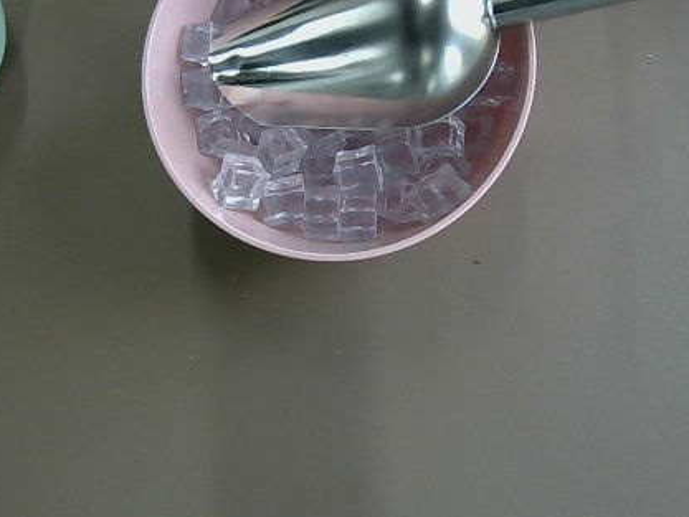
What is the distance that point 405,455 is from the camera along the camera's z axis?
1.466ft

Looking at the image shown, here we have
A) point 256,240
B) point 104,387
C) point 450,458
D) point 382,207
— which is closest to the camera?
point 256,240

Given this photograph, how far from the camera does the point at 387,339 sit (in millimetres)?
455

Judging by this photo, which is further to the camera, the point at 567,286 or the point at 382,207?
the point at 567,286

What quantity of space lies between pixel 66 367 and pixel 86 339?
21 millimetres

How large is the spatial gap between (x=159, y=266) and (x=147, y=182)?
0.178 feet

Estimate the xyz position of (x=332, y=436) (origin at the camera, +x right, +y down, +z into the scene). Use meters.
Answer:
(-0.007, 0.104, 0.453)

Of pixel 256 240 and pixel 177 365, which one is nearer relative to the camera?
pixel 256 240

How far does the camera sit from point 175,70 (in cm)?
40.7

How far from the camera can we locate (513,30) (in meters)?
0.372

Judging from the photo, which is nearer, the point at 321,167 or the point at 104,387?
the point at 321,167

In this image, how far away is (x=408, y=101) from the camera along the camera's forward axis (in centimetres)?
36.9

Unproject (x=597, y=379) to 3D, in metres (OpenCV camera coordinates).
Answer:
(0.144, 0.069, 0.438)

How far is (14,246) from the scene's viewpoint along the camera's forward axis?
48.9cm

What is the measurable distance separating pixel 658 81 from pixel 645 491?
9.35 inches

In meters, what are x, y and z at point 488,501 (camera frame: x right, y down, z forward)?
(0.082, 0.137, 0.438)

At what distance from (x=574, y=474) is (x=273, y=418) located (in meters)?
0.175

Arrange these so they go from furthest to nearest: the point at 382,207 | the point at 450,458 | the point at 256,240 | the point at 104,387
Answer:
the point at 104,387
the point at 450,458
the point at 382,207
the point at 256,240

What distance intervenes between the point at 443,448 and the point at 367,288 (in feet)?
0.335

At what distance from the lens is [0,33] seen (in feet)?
1.550

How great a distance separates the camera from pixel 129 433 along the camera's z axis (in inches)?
18.42

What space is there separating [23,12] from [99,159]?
0.117m

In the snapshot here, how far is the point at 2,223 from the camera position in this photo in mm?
492
